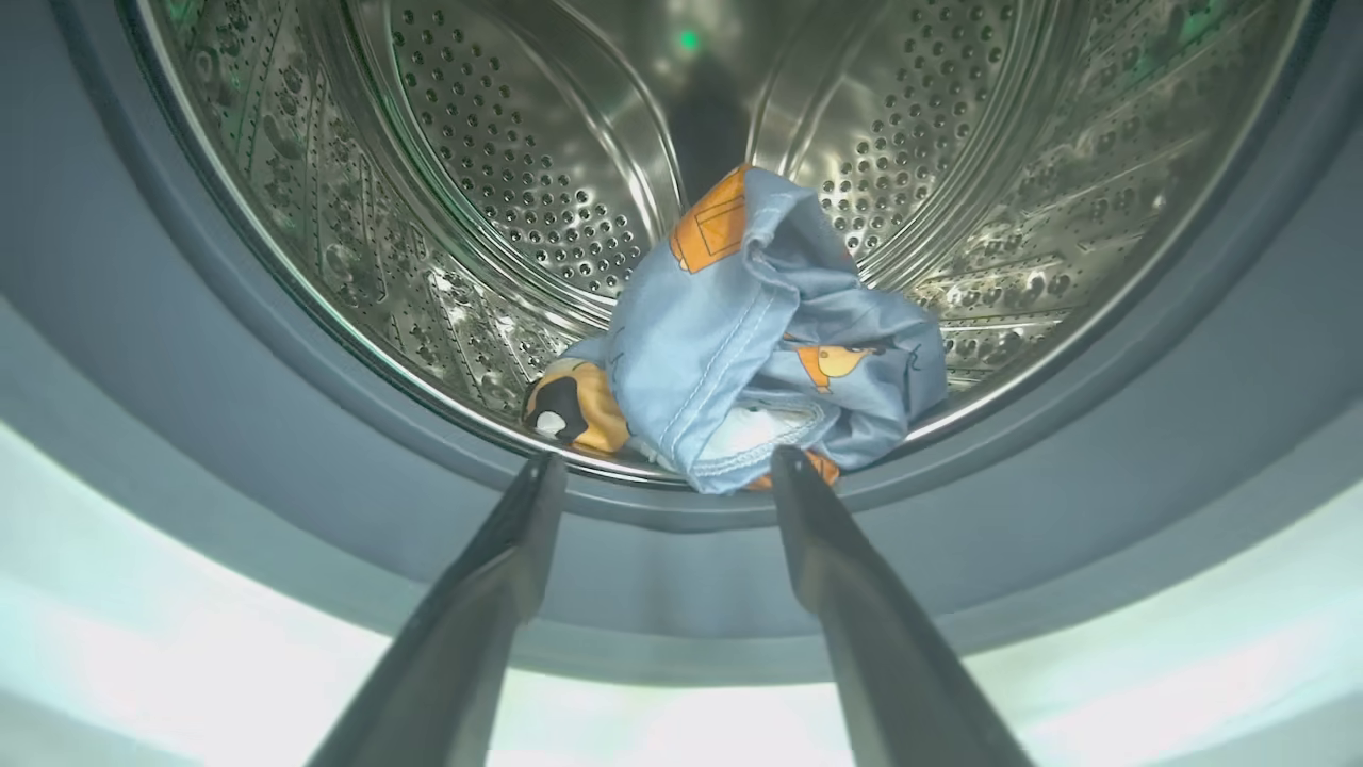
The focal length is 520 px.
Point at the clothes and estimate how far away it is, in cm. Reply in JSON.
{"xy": [745, 341], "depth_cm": 16.6}
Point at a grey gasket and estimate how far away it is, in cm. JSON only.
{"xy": [265, 425], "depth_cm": 12.3}
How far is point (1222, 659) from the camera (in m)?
0.133
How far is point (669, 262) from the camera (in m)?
0.176
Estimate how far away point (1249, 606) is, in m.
0.122
